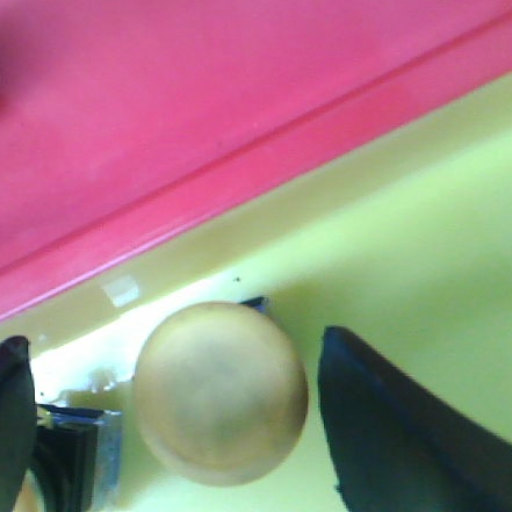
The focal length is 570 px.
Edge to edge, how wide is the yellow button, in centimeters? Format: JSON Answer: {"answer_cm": 3.8}
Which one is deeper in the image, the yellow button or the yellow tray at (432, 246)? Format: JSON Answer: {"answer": "yellow tray"}
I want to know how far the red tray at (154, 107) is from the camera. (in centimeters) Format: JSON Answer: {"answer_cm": 21.4}
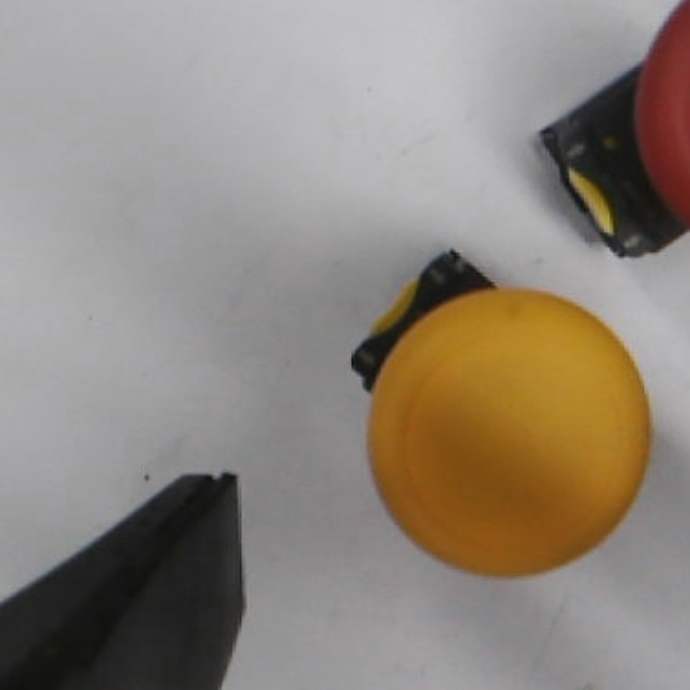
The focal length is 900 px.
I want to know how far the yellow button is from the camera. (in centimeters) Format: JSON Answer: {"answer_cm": 11.8}
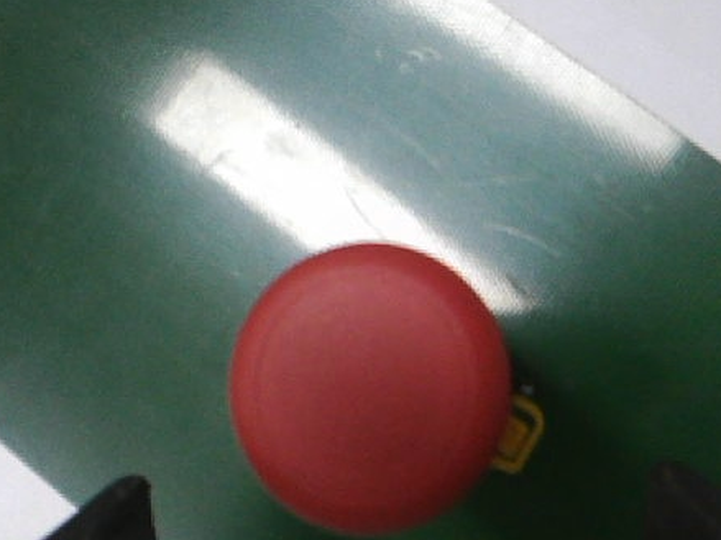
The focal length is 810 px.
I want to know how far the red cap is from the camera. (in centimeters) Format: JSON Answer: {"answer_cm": 11.1}
